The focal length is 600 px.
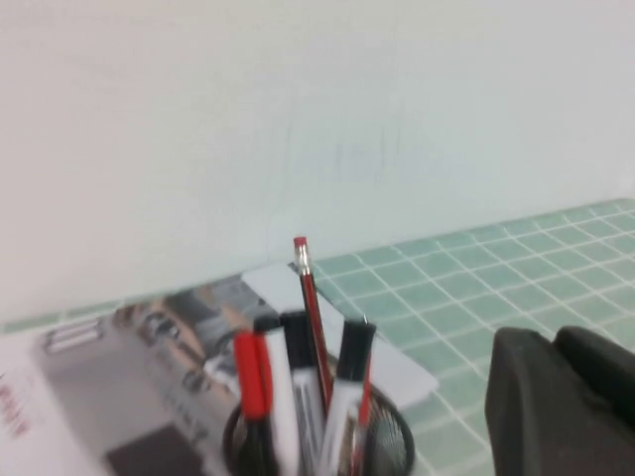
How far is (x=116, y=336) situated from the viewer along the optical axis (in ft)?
1.571

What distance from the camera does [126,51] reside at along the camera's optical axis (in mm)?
420

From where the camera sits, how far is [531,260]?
2.140 ft

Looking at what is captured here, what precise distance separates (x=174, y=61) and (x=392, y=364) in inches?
11.28

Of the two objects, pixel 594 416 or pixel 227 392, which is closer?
pixel 594 416

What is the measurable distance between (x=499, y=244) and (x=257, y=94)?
341mm

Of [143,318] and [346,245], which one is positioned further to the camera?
[346,245]

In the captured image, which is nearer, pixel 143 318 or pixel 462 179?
pixel 143 318

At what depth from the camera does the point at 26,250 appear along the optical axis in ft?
1.557

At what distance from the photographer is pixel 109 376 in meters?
0.441

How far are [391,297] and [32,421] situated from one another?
316 millimetres

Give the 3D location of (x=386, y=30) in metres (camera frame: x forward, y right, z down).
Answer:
(0.504, 0.063, -0.180)

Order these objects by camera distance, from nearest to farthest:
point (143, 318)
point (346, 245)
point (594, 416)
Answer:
point (594, 416), point (143, 318), point (346, 245)

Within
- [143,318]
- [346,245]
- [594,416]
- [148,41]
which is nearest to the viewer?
[594,416]

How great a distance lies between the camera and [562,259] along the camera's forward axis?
25.90 inches

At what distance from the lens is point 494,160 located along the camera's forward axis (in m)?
0.649

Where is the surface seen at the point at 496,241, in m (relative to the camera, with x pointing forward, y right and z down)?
(0.682, 0.209, -0.005)

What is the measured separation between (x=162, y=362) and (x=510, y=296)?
33.5 cm

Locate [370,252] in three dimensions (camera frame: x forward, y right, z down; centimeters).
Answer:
(63.7, 6.3, 0.7)

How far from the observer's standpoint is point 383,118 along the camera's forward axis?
552 millimetres

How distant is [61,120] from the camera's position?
1.412 ft

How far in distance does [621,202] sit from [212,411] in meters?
0.639

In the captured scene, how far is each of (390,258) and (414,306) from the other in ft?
0.273
